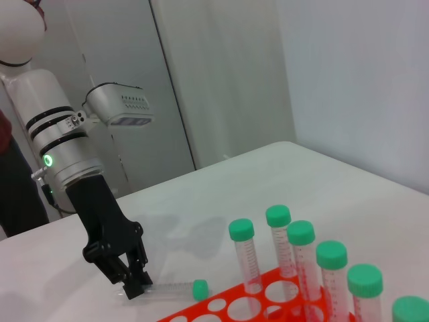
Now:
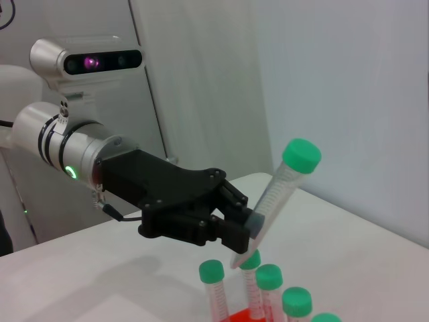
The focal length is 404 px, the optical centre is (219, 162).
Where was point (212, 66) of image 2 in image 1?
[229, 37]
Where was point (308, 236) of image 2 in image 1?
[335, 200]
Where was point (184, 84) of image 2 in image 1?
[200, 57]
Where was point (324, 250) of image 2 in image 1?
[352, 213]
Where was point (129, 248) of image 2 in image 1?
[154, 218]
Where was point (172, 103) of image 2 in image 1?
[189, 78]
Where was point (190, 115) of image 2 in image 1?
[207, 89]
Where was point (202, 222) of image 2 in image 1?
moved
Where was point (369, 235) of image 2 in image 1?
[398, 197]
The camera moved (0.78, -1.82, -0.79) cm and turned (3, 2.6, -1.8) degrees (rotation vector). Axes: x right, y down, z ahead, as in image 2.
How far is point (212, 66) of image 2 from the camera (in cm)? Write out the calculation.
In image 1: (229, 37)
Lens distortion: small
Without the rotation = (229, 37) rotated by (-3, -2.6, 1.8) degrees = (214, 60)
Disparity in y = 60 − 66 = -6 px, too small to triangulate
Depth ≈ 126.6 cm
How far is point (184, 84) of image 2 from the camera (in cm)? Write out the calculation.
In image 1: (200, 57)
Lens distortion: small
Without the rotation = (200, 57) rotated by (-3, -2.6, 1.8) degrees = (185, 78)
Disparity in y = 78 − 84 = -6 px, too small to triangulate
Depth ≈ 149.8 cm
